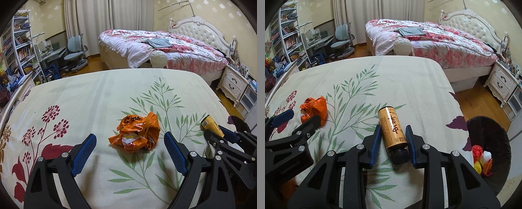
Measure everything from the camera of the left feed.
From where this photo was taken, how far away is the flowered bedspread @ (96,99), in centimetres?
19.6 cm.
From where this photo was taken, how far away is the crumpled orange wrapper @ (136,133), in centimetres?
10.8 cm.
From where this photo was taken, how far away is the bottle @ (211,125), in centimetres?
11.9 cm.
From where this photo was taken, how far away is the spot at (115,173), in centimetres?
10.2 cm.
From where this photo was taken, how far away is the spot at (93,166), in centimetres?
10.8 cm.
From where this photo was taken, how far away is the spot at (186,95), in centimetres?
20.0 cm.
